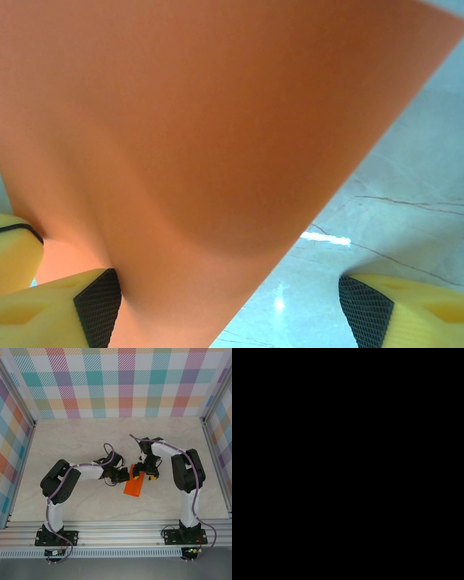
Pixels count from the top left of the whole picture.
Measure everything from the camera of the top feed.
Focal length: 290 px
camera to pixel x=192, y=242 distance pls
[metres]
Approximately 0.083 m.
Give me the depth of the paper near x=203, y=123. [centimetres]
6.1 cm, roughly.
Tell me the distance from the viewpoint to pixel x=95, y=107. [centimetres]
It's 6.5 cm away.
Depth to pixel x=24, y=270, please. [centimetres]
It's roughly 9.9 cm from the lens.
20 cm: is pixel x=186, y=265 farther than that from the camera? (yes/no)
no
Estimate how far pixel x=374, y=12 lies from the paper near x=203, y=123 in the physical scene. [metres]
Estimated: 0.036 m.
